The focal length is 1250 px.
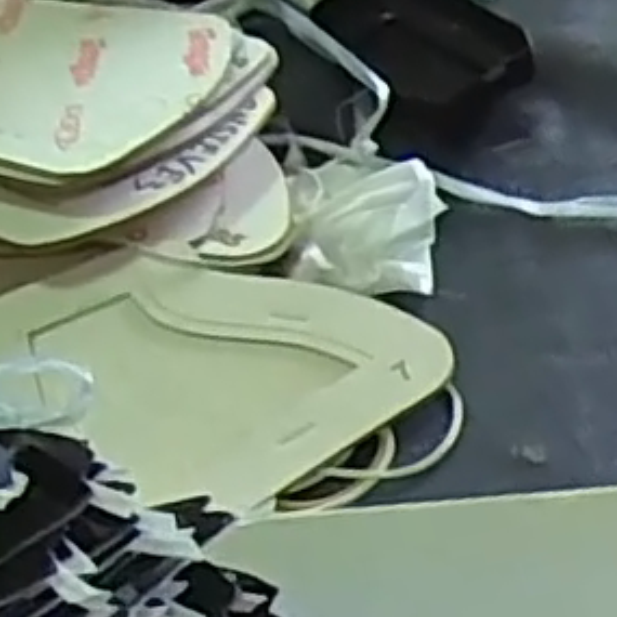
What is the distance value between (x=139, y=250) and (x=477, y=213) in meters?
0.123

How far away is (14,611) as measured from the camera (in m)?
0.248

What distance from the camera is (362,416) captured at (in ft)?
1.227

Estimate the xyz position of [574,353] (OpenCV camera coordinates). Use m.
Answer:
(0.083, 0.014, 0.386)

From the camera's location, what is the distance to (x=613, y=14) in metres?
0.539

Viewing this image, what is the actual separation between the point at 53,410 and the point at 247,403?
122 millimetres

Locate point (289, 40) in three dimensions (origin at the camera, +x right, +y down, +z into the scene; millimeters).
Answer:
(-9, -118, 550)

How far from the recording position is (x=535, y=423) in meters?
0.368

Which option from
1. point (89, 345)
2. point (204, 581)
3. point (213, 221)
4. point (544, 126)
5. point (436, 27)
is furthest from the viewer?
point (436, 27)

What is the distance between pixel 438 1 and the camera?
0.548m

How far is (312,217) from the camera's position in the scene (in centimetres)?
44.5

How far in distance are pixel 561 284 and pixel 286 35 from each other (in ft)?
0.658

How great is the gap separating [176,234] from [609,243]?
0.150 m

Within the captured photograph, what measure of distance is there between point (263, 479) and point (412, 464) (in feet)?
0.141

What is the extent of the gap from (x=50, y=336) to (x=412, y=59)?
21.3 cm

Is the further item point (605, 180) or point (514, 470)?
point (605, 180)

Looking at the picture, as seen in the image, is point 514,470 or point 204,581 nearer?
point 204,581

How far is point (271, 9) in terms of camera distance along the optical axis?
1.877 feet

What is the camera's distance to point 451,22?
540 mm

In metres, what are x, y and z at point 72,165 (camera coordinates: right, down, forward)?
(-0.078, -0.048, 0.422)

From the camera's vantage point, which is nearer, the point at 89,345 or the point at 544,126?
the point at 89,345

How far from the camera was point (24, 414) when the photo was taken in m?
0.264

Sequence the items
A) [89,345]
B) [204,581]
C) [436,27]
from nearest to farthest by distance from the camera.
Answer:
[204,581], [89,345], [436,27]
